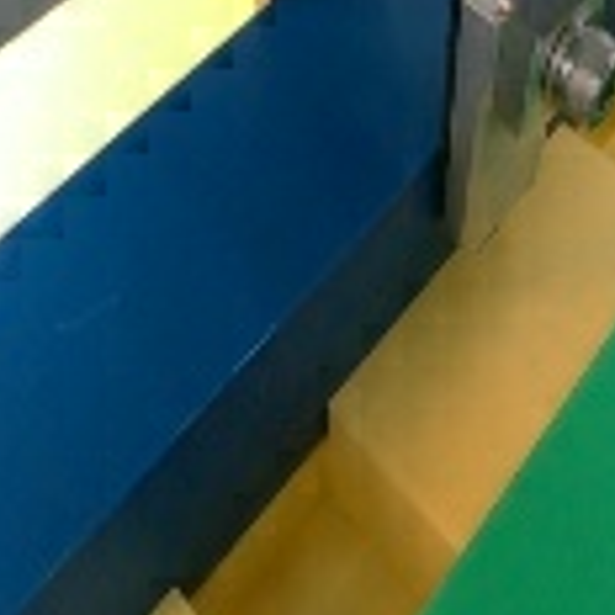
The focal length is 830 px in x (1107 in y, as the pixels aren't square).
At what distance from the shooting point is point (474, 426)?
137 millimetres

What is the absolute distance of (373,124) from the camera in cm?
12.7

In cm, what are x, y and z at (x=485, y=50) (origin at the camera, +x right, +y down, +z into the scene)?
(2.3, -2.5, 10.6)

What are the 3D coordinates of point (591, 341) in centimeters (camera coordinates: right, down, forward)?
(5.0, 0.5, 14.3)

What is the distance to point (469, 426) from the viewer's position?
13.7 cm

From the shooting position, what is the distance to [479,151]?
0.385ft

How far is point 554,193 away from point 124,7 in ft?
0.33

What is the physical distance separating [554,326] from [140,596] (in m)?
0.08

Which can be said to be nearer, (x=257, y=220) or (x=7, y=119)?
(x=257, y=220)

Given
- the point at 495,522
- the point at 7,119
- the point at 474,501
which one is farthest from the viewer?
the point at 7,119

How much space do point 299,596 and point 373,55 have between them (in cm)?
7.2

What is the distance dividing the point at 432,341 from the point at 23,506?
0.07 m

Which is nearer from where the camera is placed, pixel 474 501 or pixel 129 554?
pixel 129 554

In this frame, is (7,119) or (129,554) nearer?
(129,554)

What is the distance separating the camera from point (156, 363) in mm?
110

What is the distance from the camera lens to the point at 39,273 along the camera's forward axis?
0.12 metres

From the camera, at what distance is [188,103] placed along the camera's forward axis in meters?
0.13

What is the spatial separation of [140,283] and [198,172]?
17 millimetres

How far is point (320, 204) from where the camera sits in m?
0.12

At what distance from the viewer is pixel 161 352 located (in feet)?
0.36

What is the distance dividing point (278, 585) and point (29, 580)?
2.36 inches

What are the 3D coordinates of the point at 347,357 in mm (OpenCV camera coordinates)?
(7, 6, 136)

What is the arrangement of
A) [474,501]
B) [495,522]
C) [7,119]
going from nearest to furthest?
[495,522], [474,501], [7,119]
